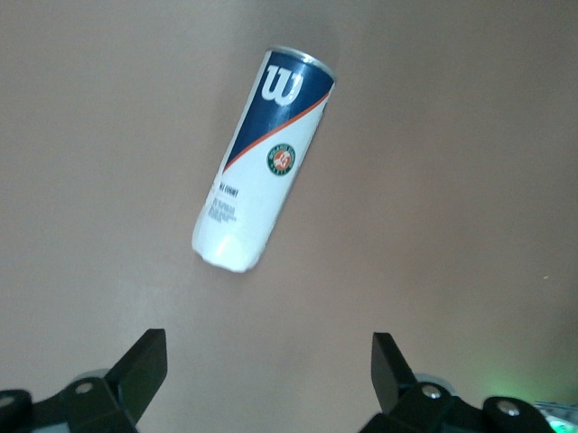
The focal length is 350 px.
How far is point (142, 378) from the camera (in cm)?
12.7
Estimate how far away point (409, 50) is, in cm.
40.3
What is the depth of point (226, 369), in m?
0.442
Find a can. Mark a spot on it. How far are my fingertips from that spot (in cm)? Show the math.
Where the fingertips would meet: pixel (269, 352), depth ≈ 16.4 cm
Can: pixel (293, 85), depth ≈ 31.6 cm
Forward = object depth − fingertip depth = 31.6 − 16.4 = 15.2 cm
Right of the fingertips ≈ 1.2 cm
Down from the fingertips ≈ -18.5 cm
Straight-line distance = √(forward² + right² + down²) = √(15.2² + 1.2² + (-18.5)²) = 24.0 cm
